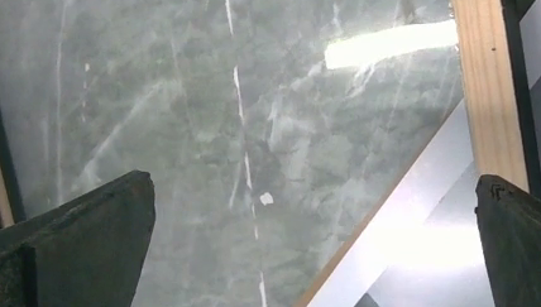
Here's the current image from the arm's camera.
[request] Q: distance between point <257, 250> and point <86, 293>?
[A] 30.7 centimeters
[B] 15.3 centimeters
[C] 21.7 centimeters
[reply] B
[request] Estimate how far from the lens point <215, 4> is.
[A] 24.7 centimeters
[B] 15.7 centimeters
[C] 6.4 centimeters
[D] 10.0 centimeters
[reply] A
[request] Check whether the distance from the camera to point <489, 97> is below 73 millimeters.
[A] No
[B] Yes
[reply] A
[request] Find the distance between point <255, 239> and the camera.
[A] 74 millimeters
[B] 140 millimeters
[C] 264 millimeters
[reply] C
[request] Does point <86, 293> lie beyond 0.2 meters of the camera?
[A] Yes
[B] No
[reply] B
